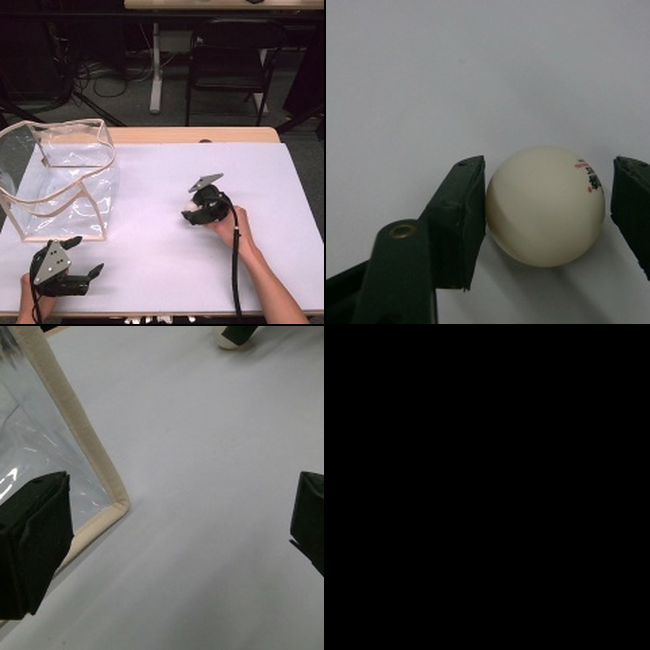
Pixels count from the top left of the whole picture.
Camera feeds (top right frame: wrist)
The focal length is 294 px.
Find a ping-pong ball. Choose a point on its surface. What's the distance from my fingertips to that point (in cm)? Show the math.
Where the fingertips would meet: pixel (548, 184), depth ≈ 11.2 cm
Ping-pong ball: pixel (545, 205), depth ≈ 7.9 cm
Ahead = object depth - fingertip depth = 7.9 - 11.2 = -3.3 cm
Right of the fingertips ≈ -0.3 cm
Down from the fingertips ≈ 0.3 cm
Straight-line distance = √(ahead² + right² + down²) = √((-3.3)² + (-0.3)² + 0.3²) = 3.3 cm
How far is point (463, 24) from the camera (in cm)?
15.0
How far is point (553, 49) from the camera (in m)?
0.147
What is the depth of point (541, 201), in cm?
7.9
